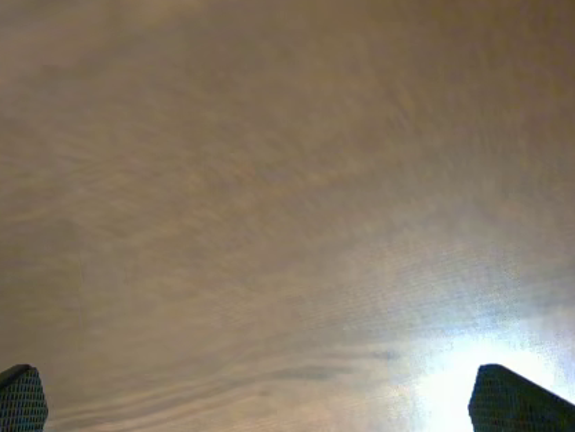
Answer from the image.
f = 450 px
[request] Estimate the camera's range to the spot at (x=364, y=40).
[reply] ~12.0 in.
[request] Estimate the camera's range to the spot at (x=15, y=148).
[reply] ~12.1 in.
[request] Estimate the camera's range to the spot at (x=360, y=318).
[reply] ~12.6 in.
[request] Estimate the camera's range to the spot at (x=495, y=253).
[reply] ~12.5 in.
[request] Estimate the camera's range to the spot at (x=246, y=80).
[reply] ~12.0 in.
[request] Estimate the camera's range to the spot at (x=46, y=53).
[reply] ~11.9 in.
